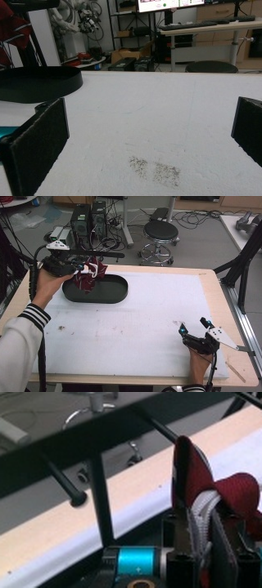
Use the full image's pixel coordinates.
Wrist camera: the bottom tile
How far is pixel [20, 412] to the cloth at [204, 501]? roughly 73.5 in
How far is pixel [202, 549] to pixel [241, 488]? roughly 1.4 in
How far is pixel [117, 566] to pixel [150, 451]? roughly 58.3 in
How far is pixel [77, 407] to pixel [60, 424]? roughly 6.0 in
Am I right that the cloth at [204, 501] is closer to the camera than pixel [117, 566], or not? no
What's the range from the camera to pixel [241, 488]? roughly 4.9 in
